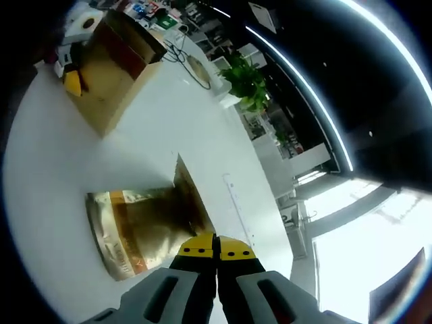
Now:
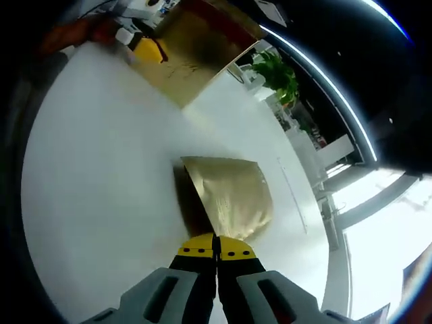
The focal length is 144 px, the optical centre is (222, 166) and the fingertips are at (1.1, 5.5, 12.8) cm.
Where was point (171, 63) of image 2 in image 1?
[91, 94]
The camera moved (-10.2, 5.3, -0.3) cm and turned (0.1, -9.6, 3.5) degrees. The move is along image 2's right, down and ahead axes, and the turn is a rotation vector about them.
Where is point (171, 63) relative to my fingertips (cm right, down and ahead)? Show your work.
In image 1: (91, 94)
Lens distortion: large, but it mostly cancels out here
Corrected for the turn = (91, 94) rotated by (-0.1, 9.6, -3.5) degrees = (126, 110)
Disparity in y = 110 - 63 = 47 px
Pixels from centre = 110 - 166 = -56 px
Depth = (focal length * move down - pixels from centre * move ahead) / disparity = (144 * 5.3 - (-56) * (-0.3)) / 47 = (763.2 - 16.8) / 47 = 746.4 / 47 = 15.9 cm
Right of the camera ~ -7.4 cm
Down from the camera ~ -14.8 cm
From the fingertips = (right, down, depth) - fingertips = (-7.4, -14.8, 15.9) - (1.1, 5.5, 12.8) = (-8.5, -20.3, 3.1) cm
Between the fingers? no
